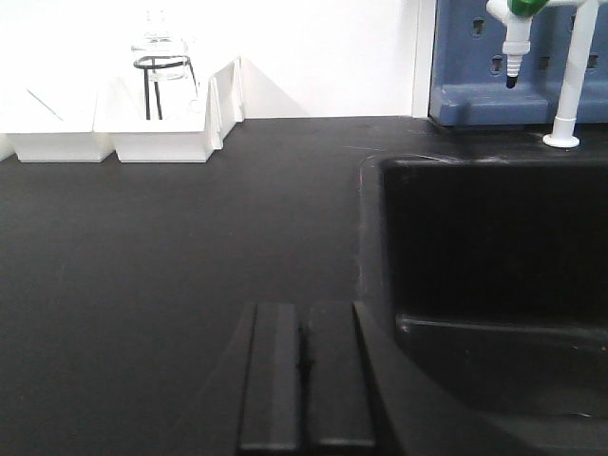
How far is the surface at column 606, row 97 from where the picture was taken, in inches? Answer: 25.0
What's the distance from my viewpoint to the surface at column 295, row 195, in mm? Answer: 538
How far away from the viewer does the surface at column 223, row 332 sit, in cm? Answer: 34.6
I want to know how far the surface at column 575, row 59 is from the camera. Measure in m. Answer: 0.563
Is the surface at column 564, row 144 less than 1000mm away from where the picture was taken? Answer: Yes.
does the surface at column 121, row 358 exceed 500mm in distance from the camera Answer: No.
